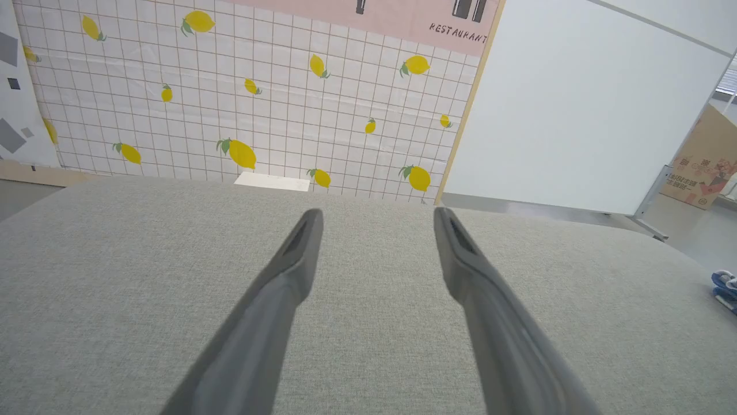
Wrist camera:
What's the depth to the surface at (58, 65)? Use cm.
71.2 cm
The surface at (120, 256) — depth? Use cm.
25.6 cm
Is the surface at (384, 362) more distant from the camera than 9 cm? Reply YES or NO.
YES
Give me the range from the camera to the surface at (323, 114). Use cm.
84.9 cm
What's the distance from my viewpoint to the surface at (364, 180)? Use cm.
96.6 cm
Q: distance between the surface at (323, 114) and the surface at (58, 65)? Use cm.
73.2 cm
